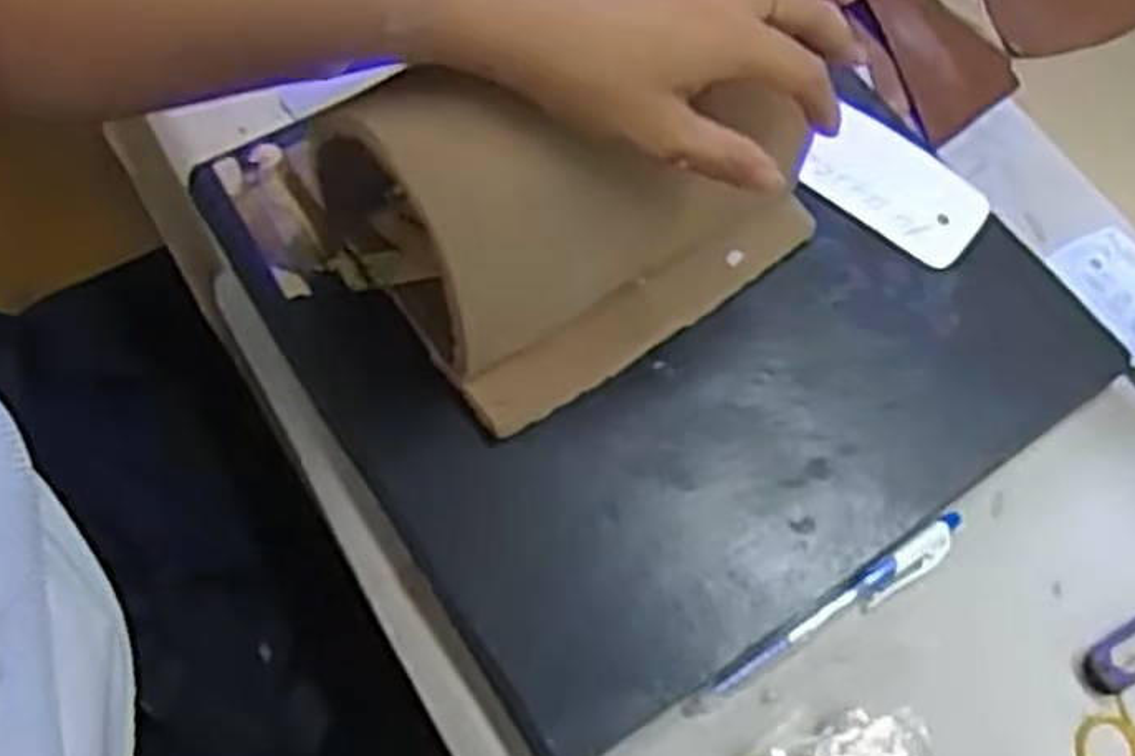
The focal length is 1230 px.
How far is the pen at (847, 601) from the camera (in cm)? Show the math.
Opposite edges: (694, 709), (961, 525)
True span across the line of sight ≈ 12.8 cm
Apparent span = √((961 − 694)² + (709 − 525)²) = 324 px
Depth = focal length × true span / apparent span = 1230 × 12.8 / 324 = 48.6 cm
